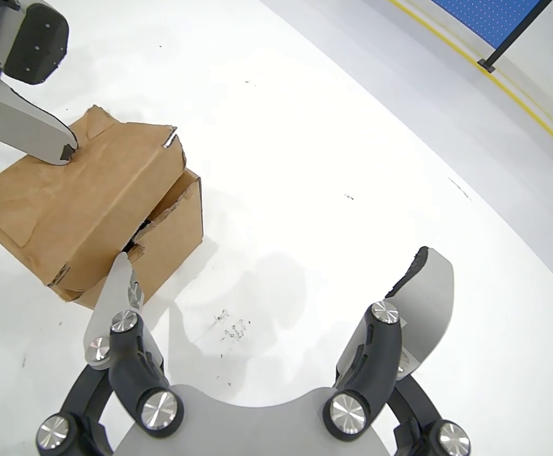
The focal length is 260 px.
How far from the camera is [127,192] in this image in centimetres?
11.1

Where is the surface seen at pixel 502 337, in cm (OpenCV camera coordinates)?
(21.0, 10.3, 23.1)

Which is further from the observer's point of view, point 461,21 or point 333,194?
point 461,21

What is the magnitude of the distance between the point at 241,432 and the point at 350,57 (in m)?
1.877

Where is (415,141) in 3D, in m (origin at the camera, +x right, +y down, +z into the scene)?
(0.166, -0.103, 0.318)

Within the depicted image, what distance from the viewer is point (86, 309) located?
0.165 metres

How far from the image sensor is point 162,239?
0.142 metres

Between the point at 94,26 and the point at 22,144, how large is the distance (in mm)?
281

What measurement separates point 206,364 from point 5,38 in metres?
0.258

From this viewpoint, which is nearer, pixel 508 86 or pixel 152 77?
pixel 152 77

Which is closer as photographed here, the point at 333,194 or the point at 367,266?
the point at 367,266

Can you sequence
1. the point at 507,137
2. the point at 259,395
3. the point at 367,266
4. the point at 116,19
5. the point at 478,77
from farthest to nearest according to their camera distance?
the point at 478,77, the point at 507,137, the point at 116,19, the point at 367,266, the point at 259,395

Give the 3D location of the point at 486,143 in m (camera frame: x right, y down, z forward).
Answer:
(1.230, -0.497, 1.513)

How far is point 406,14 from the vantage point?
1.983m

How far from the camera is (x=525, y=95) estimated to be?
186.8 centimetres

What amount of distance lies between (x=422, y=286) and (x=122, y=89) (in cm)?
31.1

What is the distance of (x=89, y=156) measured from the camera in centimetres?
12.5

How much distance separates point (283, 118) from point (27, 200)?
23.6 cm

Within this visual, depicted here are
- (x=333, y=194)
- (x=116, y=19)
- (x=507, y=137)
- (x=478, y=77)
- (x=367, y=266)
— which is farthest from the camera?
(x=478, y=77)

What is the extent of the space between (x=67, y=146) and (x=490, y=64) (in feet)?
8.992

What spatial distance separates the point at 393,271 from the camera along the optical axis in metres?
0.234

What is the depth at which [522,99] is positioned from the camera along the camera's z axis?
1.839 m

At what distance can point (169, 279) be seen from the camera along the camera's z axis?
187 mm
